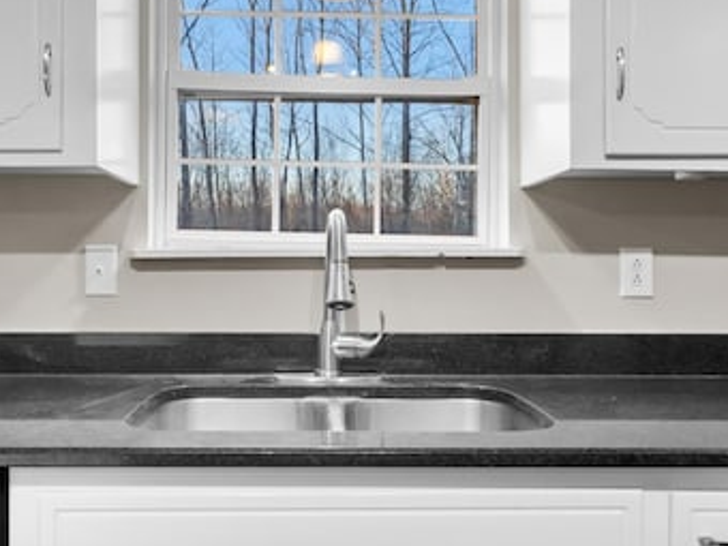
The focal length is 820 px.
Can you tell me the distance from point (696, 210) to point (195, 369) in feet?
4.05

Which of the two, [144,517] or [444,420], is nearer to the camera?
[144,517]

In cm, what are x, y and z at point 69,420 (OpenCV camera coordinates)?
(-49, 25, 134)

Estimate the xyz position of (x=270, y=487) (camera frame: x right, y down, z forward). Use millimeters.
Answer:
(-140, 320, 1208)

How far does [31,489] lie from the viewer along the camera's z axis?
3.87 feet

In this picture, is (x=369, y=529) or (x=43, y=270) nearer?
(x=369, y=529)

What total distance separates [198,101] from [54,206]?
1.43 ft

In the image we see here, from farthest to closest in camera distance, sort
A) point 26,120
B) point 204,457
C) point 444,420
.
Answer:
point 444,420 > point 26,120 > point 204,457

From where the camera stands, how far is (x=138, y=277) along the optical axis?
74.2 inches

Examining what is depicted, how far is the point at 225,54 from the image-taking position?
202 centimetres

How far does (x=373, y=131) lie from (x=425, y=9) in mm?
333

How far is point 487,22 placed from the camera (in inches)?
80.8

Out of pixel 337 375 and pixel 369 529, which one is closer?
pixel 369 529

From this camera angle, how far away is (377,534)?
1.22m

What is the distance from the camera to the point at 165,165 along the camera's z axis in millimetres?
1964

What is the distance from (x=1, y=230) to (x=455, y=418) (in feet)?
3.70

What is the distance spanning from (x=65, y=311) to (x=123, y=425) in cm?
65

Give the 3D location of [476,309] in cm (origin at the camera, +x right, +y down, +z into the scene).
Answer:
(26, 9, 195)

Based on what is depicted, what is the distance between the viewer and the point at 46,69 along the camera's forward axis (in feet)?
4.97

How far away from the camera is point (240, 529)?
1.20 meters

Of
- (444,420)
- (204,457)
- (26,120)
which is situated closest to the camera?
(204,457)

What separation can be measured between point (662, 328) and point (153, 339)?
47.1 inches

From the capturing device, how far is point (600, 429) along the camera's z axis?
1340mm
